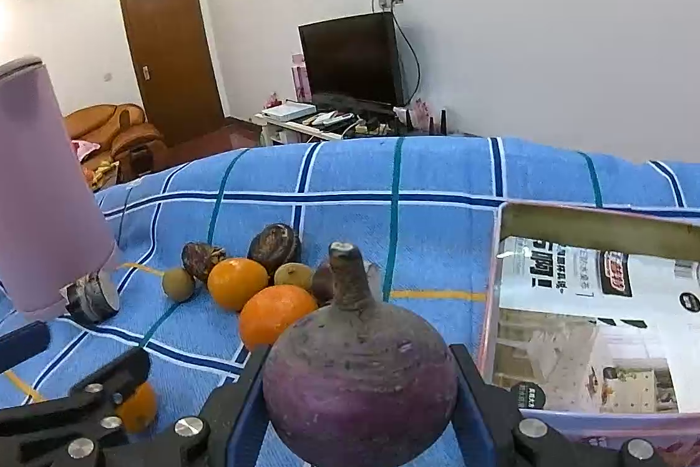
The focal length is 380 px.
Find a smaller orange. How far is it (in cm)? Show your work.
Pixel: (275, 309)
Endpoints: (241, 337), (302, 289)
Apparent size = √((302 − 241)² + (337 − 289)²) = 78 px
Real size ≈ 4.4 cm
Depth = focal length × real size ÷ apparent size = 380 × 4.4 ÷ 78 = 21.4 cm
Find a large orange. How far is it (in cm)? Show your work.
Pixel: (233, 281)
Endpoints: (214, 300), (255, 262)
Apparent size = √((255 − 214)² + (300 − 262)²) = 56 px
Real size ≈ 3.8 cm
Depth = focal length × real size ÷ apparent size = 380 × 3.8 ÷ 56 = 25.8 cm
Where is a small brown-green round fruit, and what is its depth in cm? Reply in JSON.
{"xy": [178, 284], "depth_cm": 26.3}
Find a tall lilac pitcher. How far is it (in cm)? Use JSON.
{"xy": [39, 219], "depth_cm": 24.6}
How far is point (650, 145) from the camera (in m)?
0.905
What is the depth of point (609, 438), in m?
0.108
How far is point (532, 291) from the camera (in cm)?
22.4
